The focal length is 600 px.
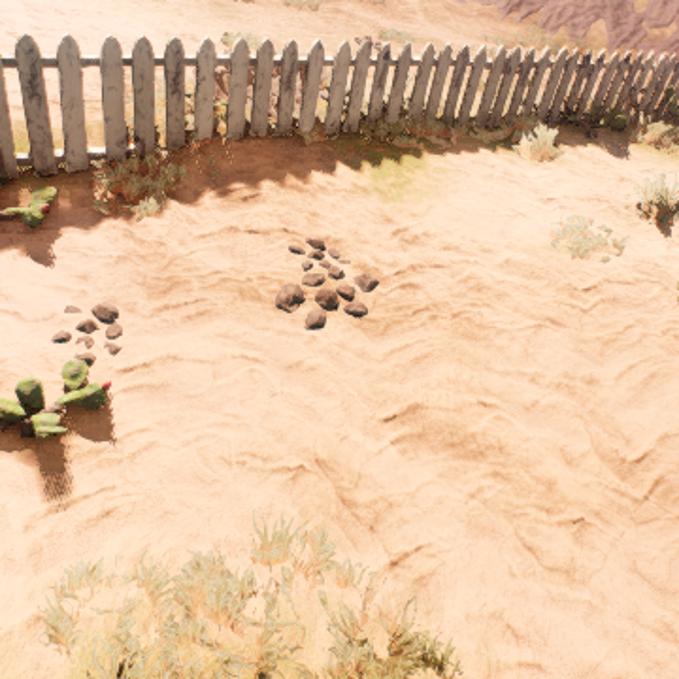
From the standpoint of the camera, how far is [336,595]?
2566 mm

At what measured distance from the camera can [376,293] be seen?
4.20 metres

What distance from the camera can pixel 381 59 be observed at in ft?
17.7

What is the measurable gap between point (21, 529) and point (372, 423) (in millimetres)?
1639

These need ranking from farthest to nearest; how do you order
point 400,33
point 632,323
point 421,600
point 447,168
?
point 400,33 > point 447,168 > point 632,323 > point 421,600

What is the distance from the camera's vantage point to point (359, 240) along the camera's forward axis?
4.66 m

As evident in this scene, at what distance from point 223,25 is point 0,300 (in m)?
6.15

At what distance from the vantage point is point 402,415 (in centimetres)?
337

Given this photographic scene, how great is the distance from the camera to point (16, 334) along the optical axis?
3309 mm

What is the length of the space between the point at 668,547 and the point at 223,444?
2194mm

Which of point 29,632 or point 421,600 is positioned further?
point 421,600

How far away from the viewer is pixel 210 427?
309 centimetres

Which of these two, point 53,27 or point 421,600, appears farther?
point 53,27

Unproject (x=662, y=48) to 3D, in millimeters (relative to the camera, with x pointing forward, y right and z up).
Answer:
(10927, 6339, 5716)

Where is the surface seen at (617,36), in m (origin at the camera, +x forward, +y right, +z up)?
(11.08, 5.52, 6.01)

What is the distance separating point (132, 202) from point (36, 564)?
282 centimetres

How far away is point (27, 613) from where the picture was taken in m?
2.31

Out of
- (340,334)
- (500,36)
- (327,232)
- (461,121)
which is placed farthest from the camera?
(500,36)

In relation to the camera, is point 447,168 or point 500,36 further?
point 500,36

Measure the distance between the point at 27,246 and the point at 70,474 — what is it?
6.03 feet

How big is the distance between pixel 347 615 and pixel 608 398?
206 centimetres

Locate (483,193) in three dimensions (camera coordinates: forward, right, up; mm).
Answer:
(5261, 1309, 1337)

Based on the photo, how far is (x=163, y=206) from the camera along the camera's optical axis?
442cm
